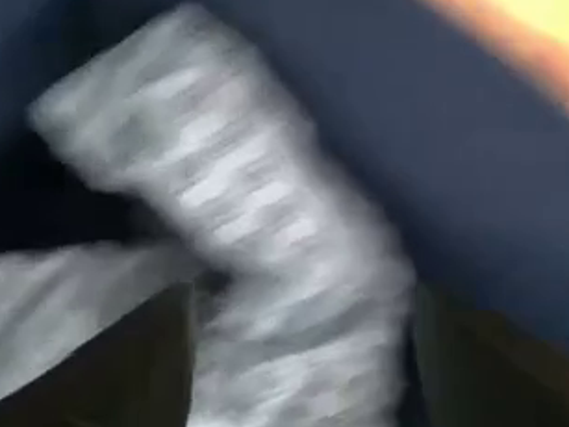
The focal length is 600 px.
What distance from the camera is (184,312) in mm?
91

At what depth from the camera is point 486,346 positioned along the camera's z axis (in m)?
0.082

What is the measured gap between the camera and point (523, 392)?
0.240 ft

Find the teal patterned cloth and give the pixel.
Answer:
[258,182]

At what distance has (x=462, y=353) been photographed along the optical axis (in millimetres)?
88

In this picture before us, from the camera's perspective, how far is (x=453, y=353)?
0.297ft

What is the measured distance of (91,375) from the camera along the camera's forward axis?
0.068 meters
